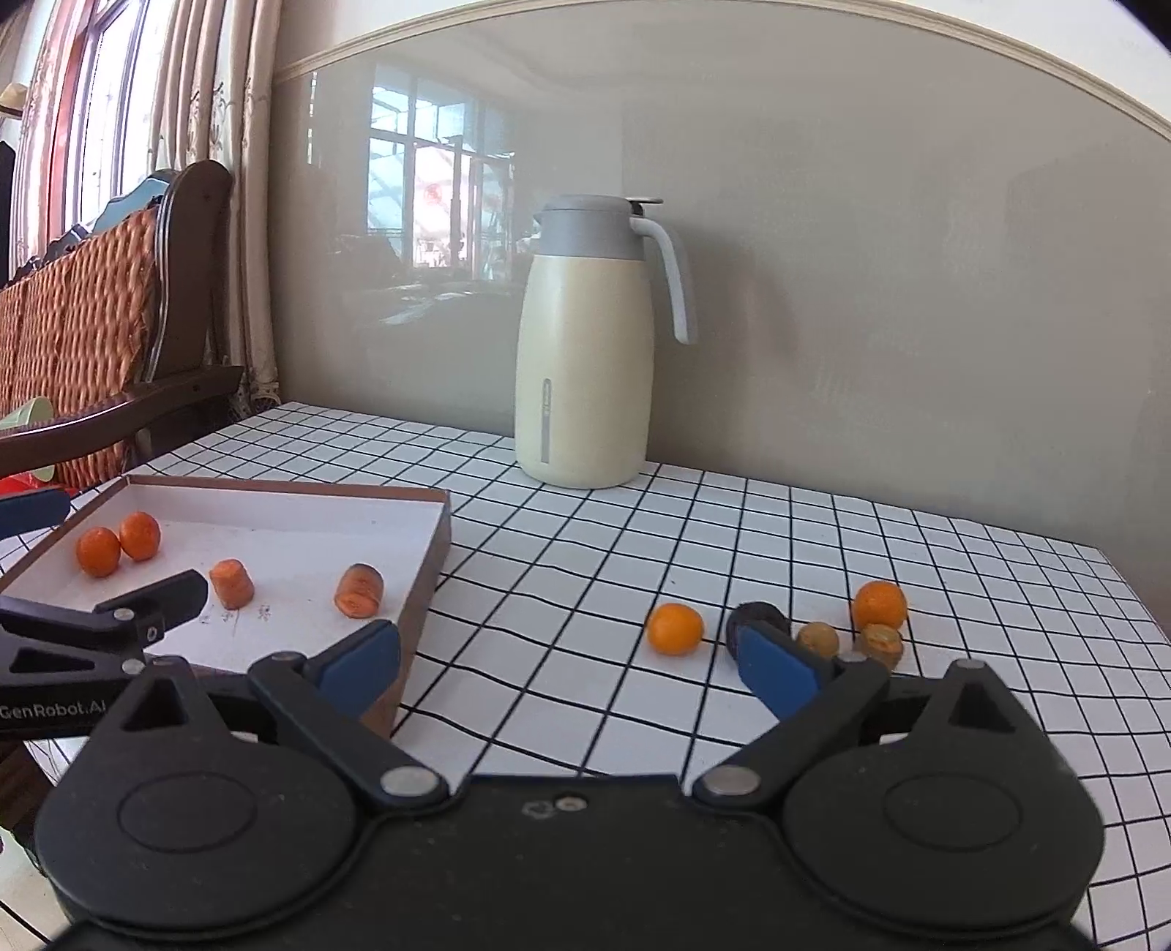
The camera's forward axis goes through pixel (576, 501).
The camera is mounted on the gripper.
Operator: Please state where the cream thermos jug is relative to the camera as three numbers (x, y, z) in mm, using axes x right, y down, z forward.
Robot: (13, -154, 458)
